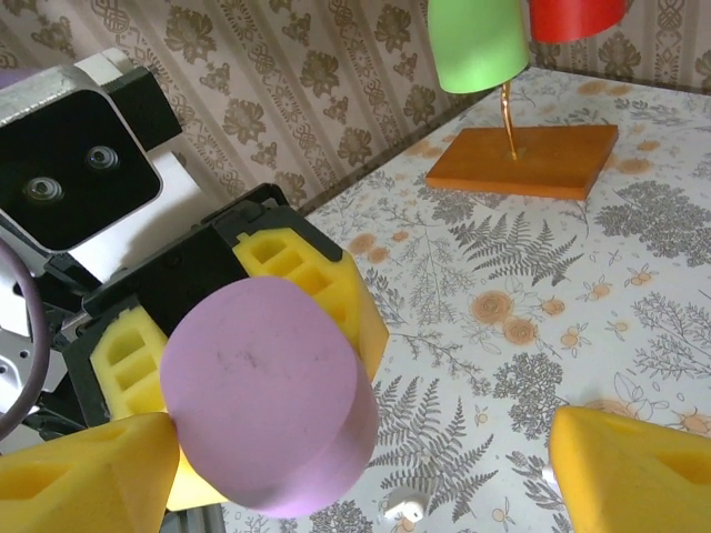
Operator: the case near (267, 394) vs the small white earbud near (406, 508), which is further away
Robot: The small white earbud.
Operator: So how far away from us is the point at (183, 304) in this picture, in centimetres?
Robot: 15.1 centimetres.
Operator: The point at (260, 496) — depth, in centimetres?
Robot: 8.4 centimetres.
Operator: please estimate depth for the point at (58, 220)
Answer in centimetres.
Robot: 12.5 centimetres.
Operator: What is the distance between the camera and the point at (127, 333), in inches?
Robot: 5.1 inches.
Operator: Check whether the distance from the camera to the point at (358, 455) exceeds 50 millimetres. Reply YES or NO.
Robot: YES.
